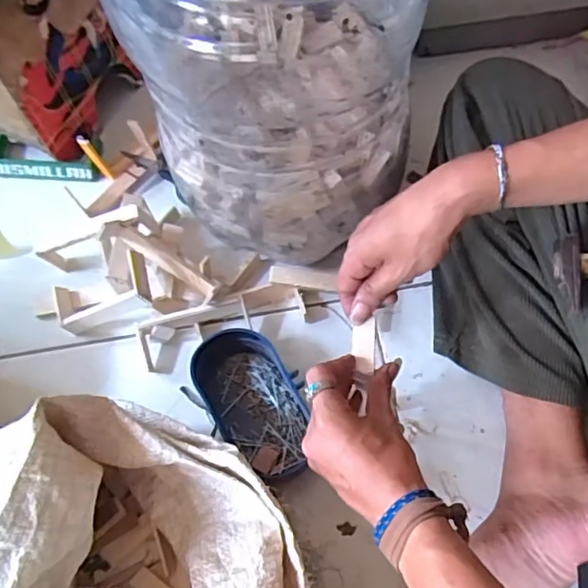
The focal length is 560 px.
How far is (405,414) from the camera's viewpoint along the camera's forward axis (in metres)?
0.553

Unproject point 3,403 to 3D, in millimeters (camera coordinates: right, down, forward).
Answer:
(-283, 118, 595)

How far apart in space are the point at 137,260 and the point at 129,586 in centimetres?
30.5

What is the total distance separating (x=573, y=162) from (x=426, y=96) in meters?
0.392

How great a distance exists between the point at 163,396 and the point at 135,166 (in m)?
0.285

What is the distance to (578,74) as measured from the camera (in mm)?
756

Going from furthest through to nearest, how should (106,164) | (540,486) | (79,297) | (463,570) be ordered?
(106,164)
(79,297)
(540,486)
(463,570)

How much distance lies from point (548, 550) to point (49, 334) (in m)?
0.536

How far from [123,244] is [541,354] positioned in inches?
16.38

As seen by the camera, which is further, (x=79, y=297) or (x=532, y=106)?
(x=79, y=297)

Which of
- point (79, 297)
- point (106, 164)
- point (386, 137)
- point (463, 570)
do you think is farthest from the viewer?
point (106, 164)

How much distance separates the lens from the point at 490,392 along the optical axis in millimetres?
546

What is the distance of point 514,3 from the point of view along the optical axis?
71.9 cm

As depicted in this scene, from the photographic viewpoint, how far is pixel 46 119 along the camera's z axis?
2.257 feet

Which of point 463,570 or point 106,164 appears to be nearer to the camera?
point 463,570

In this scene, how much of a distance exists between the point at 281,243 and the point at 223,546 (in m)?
0.292

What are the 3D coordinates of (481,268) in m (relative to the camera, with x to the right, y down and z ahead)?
(0.183, -0.020, 0.535)

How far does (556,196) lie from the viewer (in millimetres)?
409

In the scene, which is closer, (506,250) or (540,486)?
(540,486)

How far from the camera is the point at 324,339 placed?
0.604m

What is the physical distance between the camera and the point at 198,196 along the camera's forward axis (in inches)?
22.88

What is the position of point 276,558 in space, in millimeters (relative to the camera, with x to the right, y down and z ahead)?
(-13, 195, 386)

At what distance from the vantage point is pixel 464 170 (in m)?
0.410
